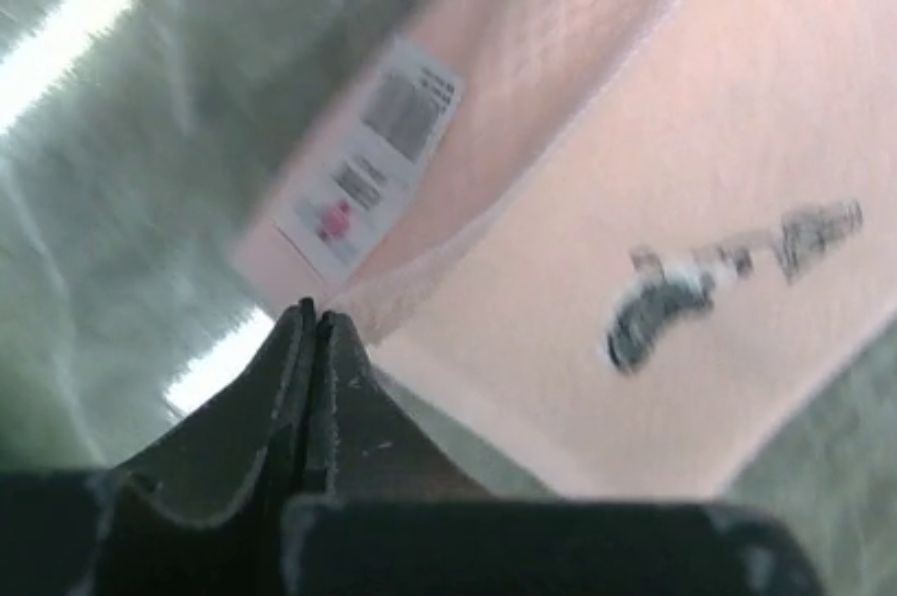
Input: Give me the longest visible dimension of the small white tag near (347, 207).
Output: 5.7cm
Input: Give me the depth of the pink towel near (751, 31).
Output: 22.9cm
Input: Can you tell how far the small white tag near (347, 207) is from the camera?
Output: 20.8cm
